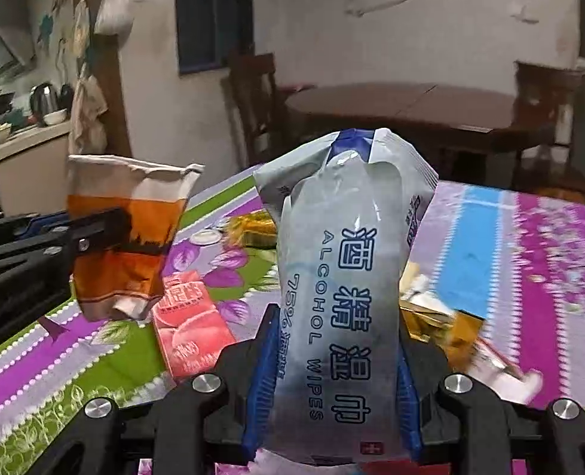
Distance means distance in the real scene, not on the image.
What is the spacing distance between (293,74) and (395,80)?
703mm

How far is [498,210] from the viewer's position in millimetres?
482

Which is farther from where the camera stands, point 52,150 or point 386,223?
point 52,150

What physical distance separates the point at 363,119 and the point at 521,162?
1.246 metres

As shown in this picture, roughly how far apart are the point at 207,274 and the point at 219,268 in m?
0.017

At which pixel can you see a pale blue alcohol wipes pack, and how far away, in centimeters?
(334, 291), 9.2 centimeters

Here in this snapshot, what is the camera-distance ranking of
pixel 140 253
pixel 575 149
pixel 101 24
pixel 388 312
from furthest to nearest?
pixel 575 149 → pixel 101 24 → pixel 140 253 → pixel 388 312

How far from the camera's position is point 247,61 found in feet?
5.908

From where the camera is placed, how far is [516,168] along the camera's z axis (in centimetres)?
170.6

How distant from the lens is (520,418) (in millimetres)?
63

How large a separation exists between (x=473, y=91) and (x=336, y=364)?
203.2 centimetres

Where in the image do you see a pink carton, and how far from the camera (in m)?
(189,325), 0.270 m

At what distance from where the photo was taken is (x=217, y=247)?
449mm

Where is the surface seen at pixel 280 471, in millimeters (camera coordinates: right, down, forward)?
(-11, 145, 194)

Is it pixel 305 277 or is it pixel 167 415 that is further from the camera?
pixel 305 277

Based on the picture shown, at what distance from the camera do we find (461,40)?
1.722 metres

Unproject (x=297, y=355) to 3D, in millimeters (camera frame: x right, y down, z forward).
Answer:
(1, 31, 93)

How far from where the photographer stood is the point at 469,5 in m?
1.594

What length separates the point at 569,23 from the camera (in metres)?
1.350
